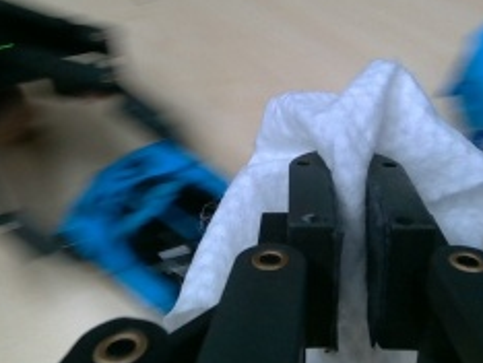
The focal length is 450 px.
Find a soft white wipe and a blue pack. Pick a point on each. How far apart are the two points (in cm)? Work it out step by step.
Soft white wipe: pixel (380, 118), depth ≈ 9.4 cm
Blue pack: pixel (137, 219), depth ≈ 20.0 cm
Difference in the image plane ≈ 9.6 cm
Depth difference = 20.0 - 9.4 = 10.6 cm
Straight-line distance = sqrt(difference in the image plane^2 + depth difference^2) = sqrt(9.6^2 + 10.6^2) = 14.3 cm
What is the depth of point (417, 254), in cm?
7.1
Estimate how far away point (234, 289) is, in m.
0.061
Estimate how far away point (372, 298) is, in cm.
8.0
